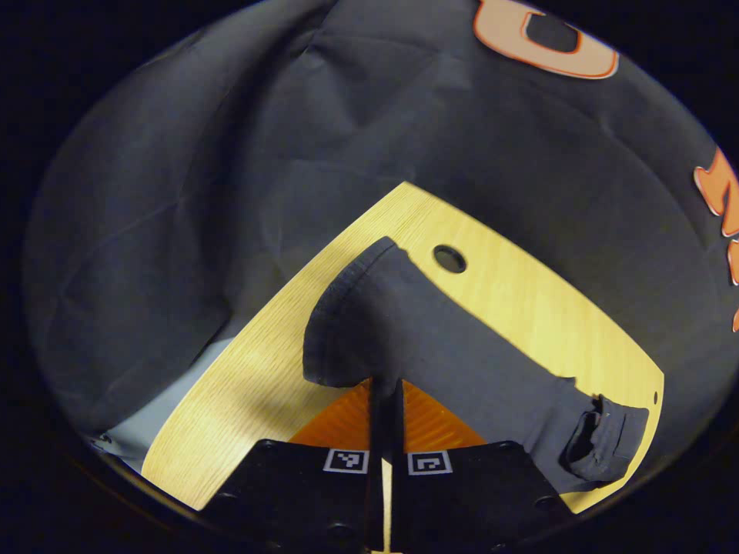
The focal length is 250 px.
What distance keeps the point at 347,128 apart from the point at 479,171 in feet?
1.040

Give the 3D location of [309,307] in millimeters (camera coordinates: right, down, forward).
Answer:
(-60, 34, 238)

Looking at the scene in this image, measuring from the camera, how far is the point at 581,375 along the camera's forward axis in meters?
0.262

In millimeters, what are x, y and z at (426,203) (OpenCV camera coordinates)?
(104, -156, 432)

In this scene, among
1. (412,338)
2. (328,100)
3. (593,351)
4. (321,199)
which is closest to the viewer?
(412,338)

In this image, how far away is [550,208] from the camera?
372mm

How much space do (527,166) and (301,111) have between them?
49.1cm

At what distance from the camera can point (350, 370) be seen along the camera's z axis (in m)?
0.201

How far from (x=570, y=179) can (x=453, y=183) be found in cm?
25.0

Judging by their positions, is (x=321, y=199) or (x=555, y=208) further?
(x=321, y=199)

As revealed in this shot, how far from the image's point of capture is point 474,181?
0.439 m

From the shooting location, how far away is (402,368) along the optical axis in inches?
8.43

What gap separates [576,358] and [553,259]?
25.7 cm

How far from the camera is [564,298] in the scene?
37.2 centimetres

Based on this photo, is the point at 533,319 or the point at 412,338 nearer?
the point at 412,338

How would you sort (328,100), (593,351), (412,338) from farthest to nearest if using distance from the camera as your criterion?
(328,100) → (593,351) → (412,338)

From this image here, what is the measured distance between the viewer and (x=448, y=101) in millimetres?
336

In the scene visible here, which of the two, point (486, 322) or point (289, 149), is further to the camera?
point (289, 149)

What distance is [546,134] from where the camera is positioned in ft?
0.927

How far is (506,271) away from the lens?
365 mm

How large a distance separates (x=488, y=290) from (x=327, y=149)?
0.501 m

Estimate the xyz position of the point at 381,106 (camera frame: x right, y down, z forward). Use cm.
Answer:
(1.6, -41.5, 40.9)

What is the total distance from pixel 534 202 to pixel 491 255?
17.3 centimetres
